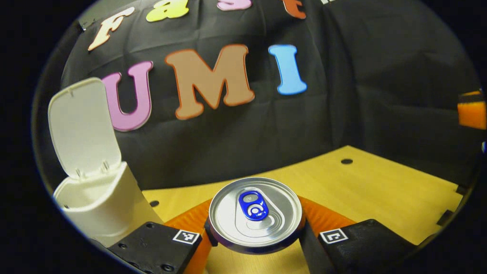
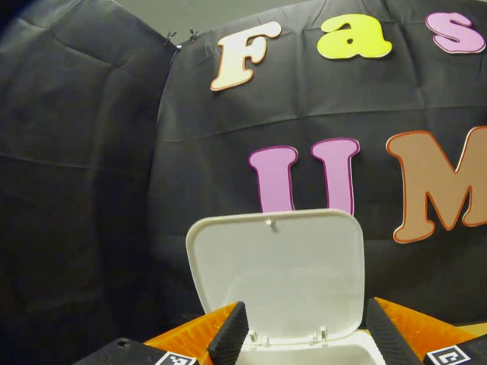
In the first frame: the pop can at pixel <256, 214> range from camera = 10.2 centimetres
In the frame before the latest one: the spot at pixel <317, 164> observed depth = 57.3 centimetres
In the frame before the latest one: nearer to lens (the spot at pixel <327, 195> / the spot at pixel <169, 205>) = the spot at pixel <327, 195>
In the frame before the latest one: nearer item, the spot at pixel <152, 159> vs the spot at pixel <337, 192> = the spot at pixel <337, 192>
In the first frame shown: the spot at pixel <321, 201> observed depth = 35.6 centimetres
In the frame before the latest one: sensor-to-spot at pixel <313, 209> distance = 10.6 centimetres
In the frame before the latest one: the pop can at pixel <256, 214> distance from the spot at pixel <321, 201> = 36.1 centimetres
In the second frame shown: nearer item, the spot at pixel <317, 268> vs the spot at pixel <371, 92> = the spot at pixel <317, 268>
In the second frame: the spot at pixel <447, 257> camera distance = 39.5 centimetres
